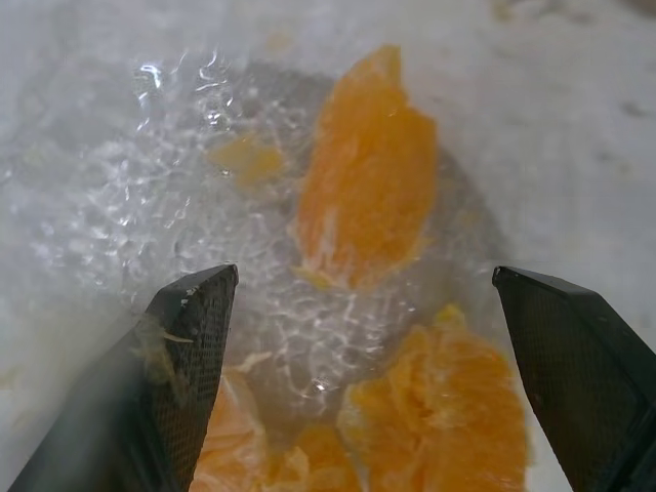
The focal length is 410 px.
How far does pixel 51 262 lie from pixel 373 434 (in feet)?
0.38

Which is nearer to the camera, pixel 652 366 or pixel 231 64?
pixel 652 366

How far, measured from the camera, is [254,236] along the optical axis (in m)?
0.12

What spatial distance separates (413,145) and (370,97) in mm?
16

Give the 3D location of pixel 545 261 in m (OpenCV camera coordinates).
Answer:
(0.061, 0.004, 0.112)

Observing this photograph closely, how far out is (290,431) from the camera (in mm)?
116

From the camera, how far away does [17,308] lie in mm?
134

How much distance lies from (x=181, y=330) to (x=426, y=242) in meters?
0.07

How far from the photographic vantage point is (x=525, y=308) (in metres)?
0.09

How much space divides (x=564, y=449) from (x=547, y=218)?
0.206 ft

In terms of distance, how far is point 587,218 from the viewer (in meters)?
0.11

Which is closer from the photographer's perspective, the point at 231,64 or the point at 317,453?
the point at 317,453

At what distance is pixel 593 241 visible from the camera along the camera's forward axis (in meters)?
0.11

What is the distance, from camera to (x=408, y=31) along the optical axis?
120mm

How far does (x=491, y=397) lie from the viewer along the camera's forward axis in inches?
3.46

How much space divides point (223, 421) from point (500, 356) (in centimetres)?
6.8

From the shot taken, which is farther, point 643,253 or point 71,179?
point 71,179

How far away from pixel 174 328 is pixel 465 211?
8.5 cm

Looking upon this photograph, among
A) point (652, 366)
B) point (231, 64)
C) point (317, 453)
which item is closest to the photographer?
point (652, 366)

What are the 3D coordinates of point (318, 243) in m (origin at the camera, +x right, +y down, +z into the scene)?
(-0.002, -0.001, 0.105)

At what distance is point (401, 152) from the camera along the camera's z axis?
0.10 metres

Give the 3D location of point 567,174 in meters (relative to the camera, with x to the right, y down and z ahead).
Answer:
(0.068, -0.020, 0.113)

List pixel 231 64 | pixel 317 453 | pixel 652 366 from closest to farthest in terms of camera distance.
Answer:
pixel 652 366 → pixel 317 453 → pixel 231 64
